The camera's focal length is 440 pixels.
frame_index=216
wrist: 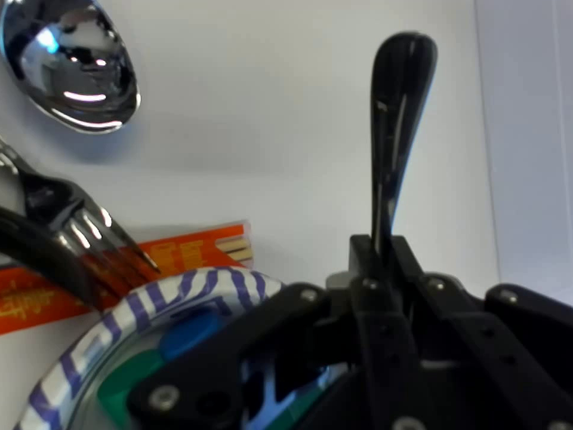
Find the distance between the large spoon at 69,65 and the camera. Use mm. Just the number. 178
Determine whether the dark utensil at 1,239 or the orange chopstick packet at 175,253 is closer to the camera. dark utensil
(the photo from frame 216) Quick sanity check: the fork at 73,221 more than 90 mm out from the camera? Yep
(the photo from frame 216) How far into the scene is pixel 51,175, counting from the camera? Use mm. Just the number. 198
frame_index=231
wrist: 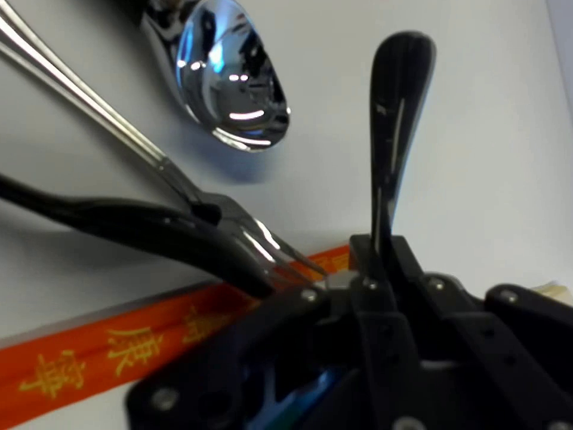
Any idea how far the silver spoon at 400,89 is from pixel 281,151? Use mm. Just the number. 86
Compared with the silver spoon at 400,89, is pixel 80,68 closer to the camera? Nope
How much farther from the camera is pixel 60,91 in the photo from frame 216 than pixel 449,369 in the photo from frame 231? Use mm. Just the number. 85
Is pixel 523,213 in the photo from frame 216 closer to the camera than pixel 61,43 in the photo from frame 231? Nope
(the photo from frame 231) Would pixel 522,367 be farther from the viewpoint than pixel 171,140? Nope
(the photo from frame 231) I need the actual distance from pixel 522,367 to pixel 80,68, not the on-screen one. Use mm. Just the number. 178
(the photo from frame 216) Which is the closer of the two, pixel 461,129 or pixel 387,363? pixel 387,363
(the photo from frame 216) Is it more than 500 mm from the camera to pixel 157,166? Nope
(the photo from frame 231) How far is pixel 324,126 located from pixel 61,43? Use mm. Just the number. 122
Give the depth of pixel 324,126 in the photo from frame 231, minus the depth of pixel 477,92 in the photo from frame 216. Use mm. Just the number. -110
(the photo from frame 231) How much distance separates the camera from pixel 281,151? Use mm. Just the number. 214
